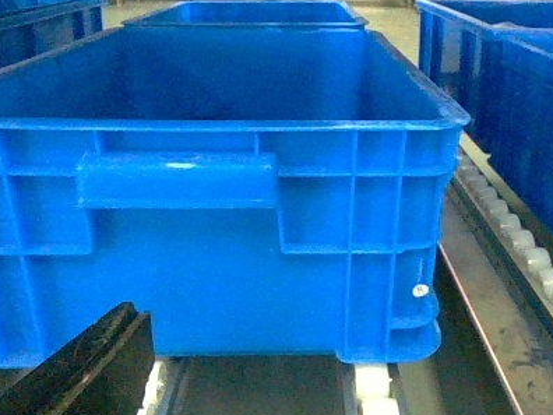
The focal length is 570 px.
| nearest to cam (the crate at (178, 207)|the point at (455, 238)) | the crate at (178, 207) |
| sensor-to-point at (259, 164) distance | 29.8 centimeters |
| the point at (30, 21) or the point at (123, 37) farther away | the point at (30, 21) |
| the point at (381, 164) z distance from camera | 30.7 centimeters |
| sensor-to-point at (528, 358) distance | 34.0 centimeters |
| range the point at (247, 305) to the crate at (178, 207) | 8.5 centimeters |
| the point at (247, 305) z distance from camera | 35.5 centimeters |
